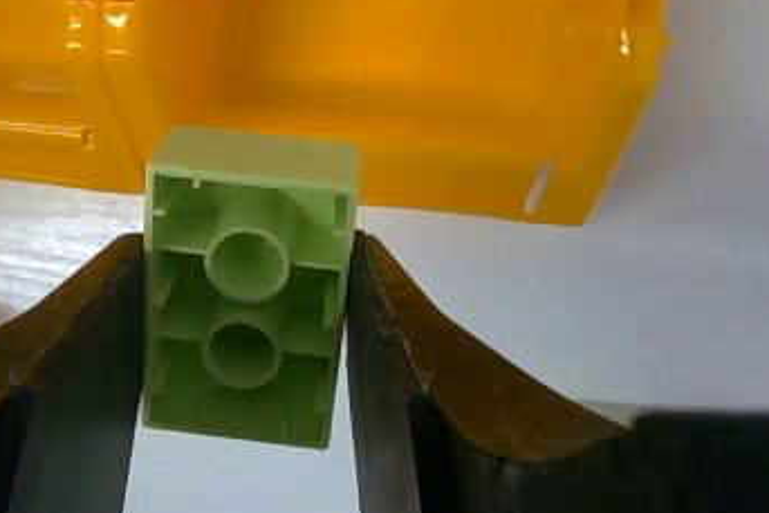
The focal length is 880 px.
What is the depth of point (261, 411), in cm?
14.3
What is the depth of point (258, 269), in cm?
13.8
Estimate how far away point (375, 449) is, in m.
0.095
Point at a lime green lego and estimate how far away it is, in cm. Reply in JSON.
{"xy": [247, 209], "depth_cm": 13.5}
